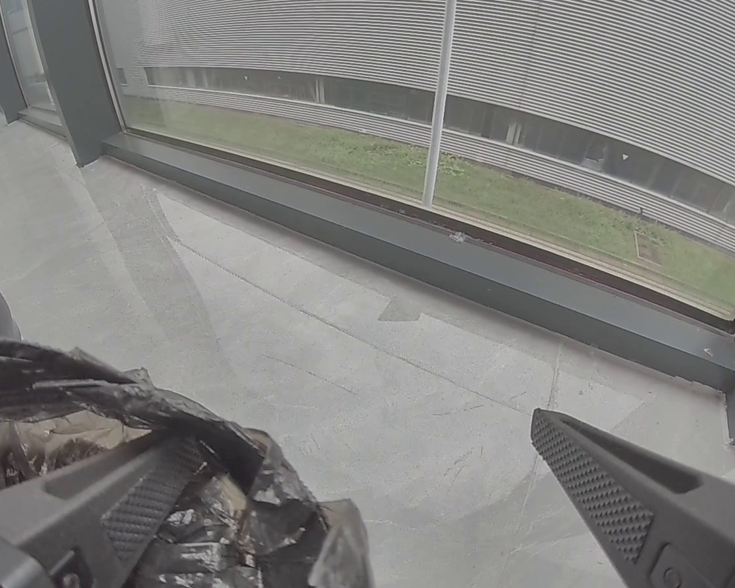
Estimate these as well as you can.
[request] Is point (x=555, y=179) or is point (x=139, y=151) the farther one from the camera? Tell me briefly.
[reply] Of point (x=555, y=179) and point (x=139, y=151), the one farther from the camera is point (x=139, y=151).
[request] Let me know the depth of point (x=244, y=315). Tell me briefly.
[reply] In camera coordinates, point (x=244, y=315) has a depth of 16.5 in.
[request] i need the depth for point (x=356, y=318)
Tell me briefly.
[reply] From the viewpoint of this photo, point (x=356, y=318) is 16.6 in away.
